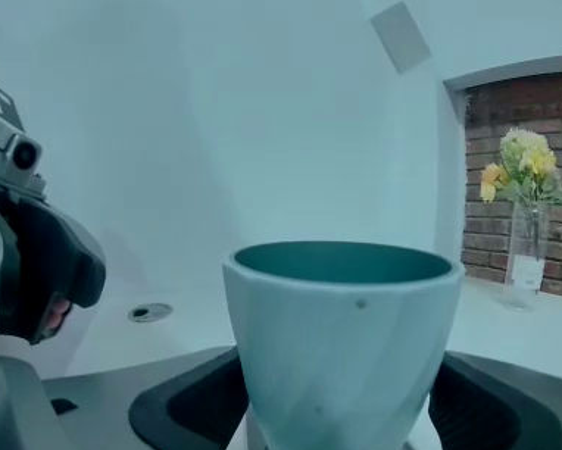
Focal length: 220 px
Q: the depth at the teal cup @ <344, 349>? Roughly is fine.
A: 4 cm
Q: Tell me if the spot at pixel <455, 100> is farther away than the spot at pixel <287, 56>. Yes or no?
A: Yes
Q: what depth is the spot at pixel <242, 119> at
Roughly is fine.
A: 47 cm
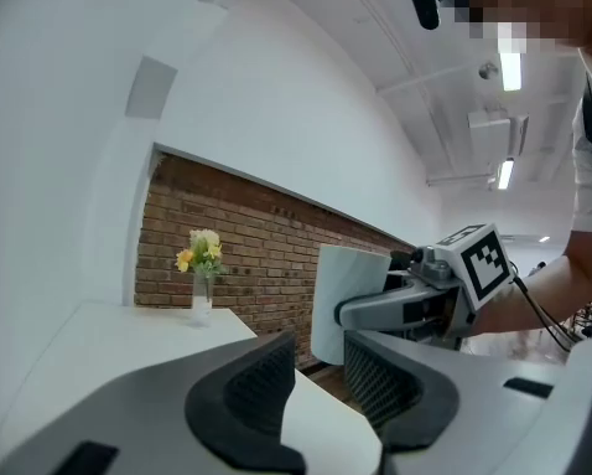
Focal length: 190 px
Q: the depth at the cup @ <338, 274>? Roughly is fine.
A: 16 cm
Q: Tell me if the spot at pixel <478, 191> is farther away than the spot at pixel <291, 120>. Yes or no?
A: Yes
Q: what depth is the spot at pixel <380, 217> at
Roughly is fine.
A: 175 cm
